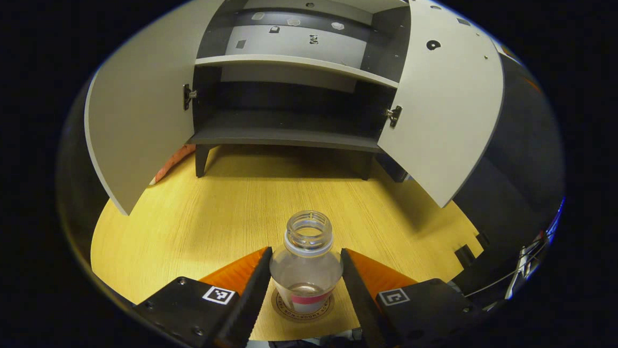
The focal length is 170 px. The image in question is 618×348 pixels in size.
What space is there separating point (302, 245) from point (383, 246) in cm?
25.6

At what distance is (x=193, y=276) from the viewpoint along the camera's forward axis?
177 mm

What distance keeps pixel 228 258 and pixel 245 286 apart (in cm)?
18.7

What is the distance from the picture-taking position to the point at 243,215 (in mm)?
306

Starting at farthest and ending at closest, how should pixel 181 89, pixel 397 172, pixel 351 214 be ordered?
pixel 397 172
pixel 351 214
pixel 181 89

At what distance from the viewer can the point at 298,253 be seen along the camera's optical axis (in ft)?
0.342

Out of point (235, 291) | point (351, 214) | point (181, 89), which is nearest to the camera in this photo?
point (235, 291)

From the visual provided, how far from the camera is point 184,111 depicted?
234mm

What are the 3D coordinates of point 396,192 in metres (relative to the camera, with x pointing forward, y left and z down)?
(0.431, -0.243, 0.058)

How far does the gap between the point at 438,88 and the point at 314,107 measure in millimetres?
429

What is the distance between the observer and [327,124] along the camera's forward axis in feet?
1.497

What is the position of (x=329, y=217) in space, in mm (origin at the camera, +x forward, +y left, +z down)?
(333, -42, 99)

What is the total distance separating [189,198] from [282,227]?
0.734ft

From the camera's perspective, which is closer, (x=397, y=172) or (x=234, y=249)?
(x=234, y=249)

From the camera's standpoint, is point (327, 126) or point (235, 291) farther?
point (327, 126)

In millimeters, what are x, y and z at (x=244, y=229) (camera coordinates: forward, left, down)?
(280, 117, 113)

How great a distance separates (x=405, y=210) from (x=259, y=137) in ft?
1.298

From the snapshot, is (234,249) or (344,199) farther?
(344,199)

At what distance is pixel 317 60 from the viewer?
25.5cm

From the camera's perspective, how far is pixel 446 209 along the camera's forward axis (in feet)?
1.294

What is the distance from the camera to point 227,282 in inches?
3.15

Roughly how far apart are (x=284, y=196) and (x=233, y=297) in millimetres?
303

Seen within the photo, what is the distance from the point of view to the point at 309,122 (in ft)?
1.469
